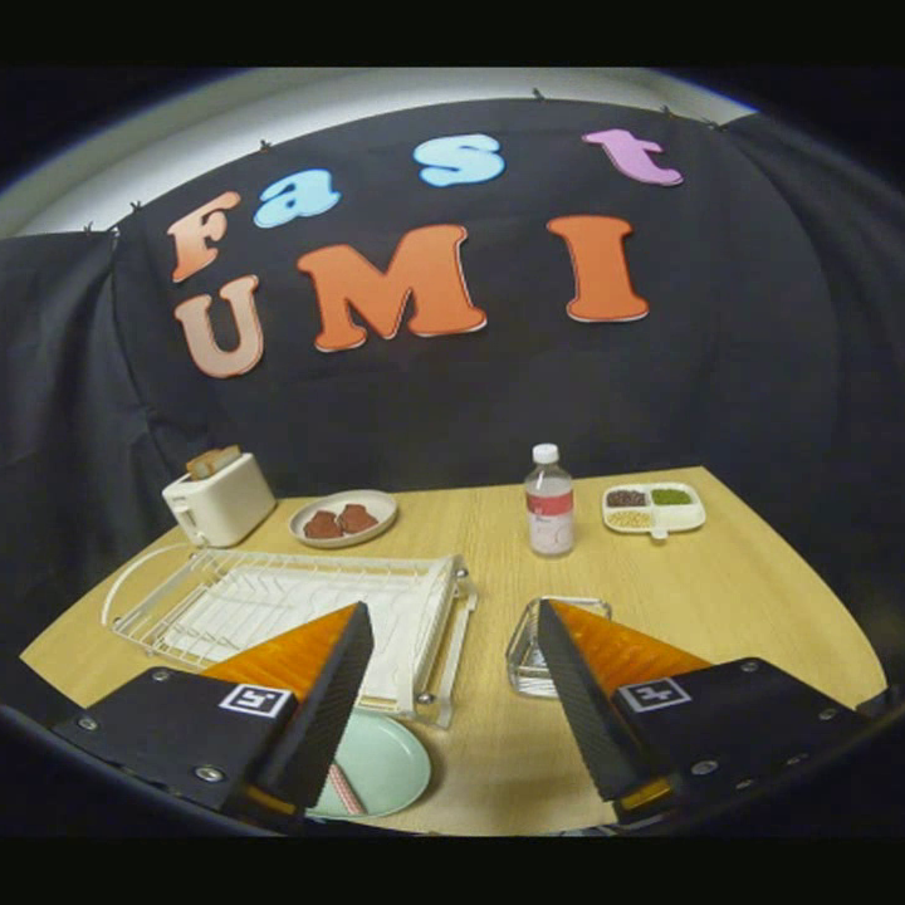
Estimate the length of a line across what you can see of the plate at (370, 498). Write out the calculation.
True size: about 19.4 cm
Edges: (291, 532), (396, 506)
Size in the image = sqrt((396 - 291)^2 + (532 - 506)^2) = 108 px
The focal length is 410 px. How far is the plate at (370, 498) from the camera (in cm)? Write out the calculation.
Depth = focal length * true size / size in the image = 410 * 19.4 / 108 = 73.6 cm
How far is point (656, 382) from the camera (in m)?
0.65
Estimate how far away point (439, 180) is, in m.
0.55
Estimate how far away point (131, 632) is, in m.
0.40
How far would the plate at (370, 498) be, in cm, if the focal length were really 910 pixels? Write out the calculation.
Depth = focal length * true size / size in the image = 910 * 19.4 / 108 = 163.5 cm
